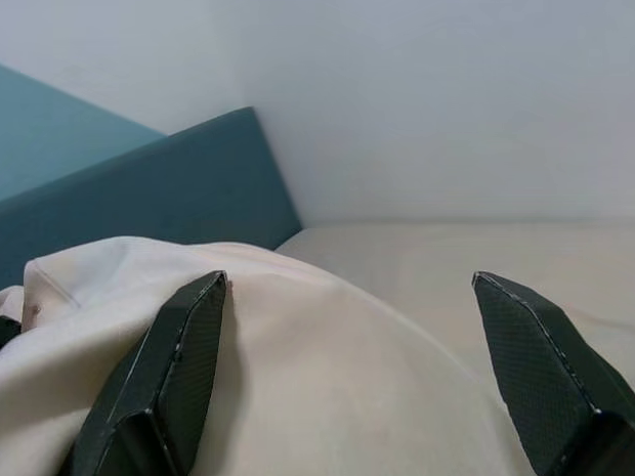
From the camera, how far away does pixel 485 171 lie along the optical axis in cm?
88.6

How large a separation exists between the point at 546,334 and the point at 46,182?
3.539 ft

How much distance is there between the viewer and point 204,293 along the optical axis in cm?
9.1

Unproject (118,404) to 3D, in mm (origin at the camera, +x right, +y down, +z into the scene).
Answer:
(-32, 27, 67)

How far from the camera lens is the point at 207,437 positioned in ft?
0.285

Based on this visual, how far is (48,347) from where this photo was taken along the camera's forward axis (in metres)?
0.087

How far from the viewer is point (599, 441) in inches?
2.65

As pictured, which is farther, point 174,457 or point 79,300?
point 79,300

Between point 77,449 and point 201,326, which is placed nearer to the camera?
point 77,449

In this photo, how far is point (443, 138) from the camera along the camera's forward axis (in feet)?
2.945

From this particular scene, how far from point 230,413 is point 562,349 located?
67 millimetres

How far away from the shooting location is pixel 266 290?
0.410 ft

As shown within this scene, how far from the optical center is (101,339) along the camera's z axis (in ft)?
0.298

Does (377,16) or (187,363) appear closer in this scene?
(187,363)

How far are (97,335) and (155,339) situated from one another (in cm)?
2.1

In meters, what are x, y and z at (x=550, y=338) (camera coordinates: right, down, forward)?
(0.043, 0.019, 0.078)

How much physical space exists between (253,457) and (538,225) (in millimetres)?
937
